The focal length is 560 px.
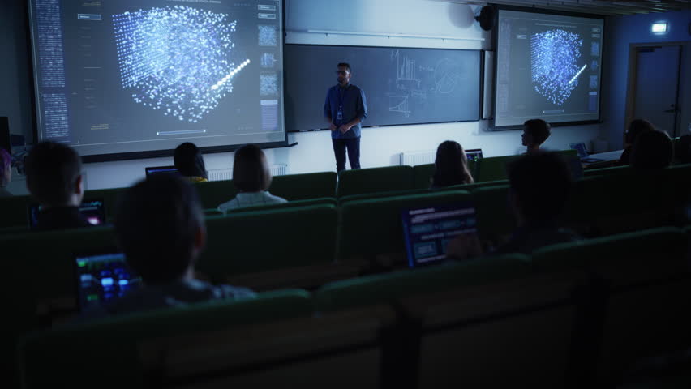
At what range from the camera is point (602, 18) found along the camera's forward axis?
10141 millimetres

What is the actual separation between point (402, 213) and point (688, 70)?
9203 millimetres

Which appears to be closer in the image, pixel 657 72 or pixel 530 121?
pixel 530 121

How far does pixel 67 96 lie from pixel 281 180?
278 centimetres

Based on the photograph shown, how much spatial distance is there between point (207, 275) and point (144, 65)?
403 centimetres

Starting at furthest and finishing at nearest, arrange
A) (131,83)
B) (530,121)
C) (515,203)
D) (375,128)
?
1. (375,128)
2. (131,83)
3. (530,121)
4. (515,203)

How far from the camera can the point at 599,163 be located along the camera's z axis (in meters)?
5.67

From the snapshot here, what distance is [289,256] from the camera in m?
2.60

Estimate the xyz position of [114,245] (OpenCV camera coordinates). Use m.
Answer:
(-0.91, 0.20, 2.19)

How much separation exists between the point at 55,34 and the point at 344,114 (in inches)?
127

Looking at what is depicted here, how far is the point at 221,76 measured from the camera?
20.5ft

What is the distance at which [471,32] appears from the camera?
848 cm

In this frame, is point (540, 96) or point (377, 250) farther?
point (540, 96)

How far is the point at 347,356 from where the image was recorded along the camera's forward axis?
4.02ft

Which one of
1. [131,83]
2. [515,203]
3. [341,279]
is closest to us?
[515,203]

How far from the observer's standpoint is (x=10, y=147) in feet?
15.9

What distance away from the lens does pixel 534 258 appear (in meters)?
1.63

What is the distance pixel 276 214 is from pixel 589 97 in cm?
930

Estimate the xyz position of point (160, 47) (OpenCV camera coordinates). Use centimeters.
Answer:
(-192, -153, 578)

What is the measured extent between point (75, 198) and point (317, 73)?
5007mm

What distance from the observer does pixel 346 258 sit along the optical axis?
2.73 meters

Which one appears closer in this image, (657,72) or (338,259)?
(338,259)

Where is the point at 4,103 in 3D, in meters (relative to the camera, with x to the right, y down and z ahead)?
(-3.16, -0.85, 5.15)
